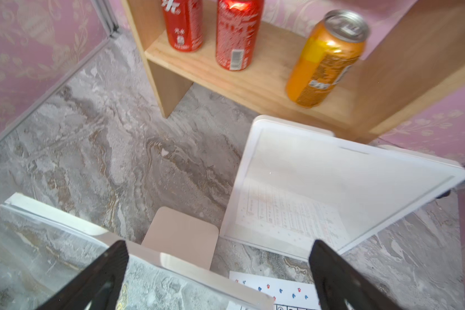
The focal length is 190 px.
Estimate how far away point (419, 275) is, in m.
0.410
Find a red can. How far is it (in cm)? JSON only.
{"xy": [241, 0], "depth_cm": 23.3}
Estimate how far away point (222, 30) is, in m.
0.274
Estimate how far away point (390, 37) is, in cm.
29.5
